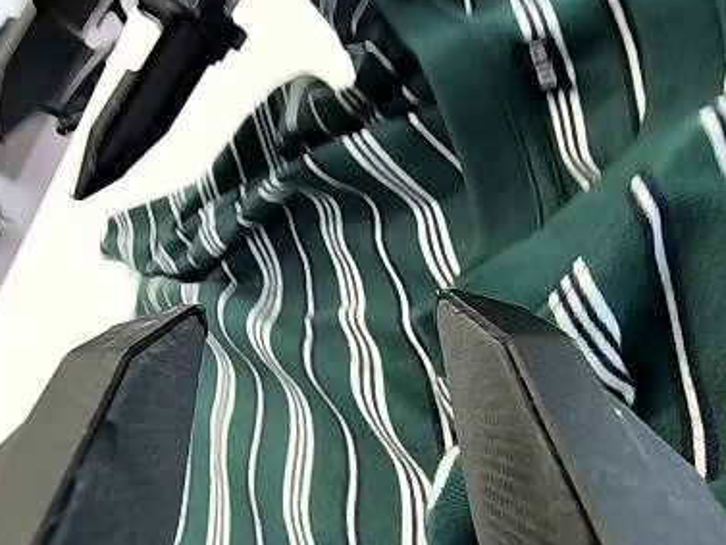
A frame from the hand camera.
Input: Pixel (497, 214) and pixel (669, 185): which is further from the camera?
Output: pixel (497, 214)
Input: If I'm looking through this camera, how far away is pixel (203, 301) (m)? Roughly is fine. Leave out the unit.
Output: 0.29
Input: Give me the depth of pixel (420, 118). (in m) Roughly is fine. Leave out the unit.
Output: 0.23
Input: depth from camera for pixel (638, 359)
(in m) Roughly is fine. Leave out the unit.
Output: 0.14
Input: Give the depth of pixel (613, 232) relative to the camera. (in m) Roughly is fine. Leave out the unit.
Output: 0.14
Input: Say how far pixel (669, 185) is from pixel (701, 395). (in m) Roughly is fine. Leave out the unit.
Output: 0.05
Input: Estimate how far from the lens pixel (701, 395) is. (in m) Roughly is fine. Leave out the unit.
Output: 0.13
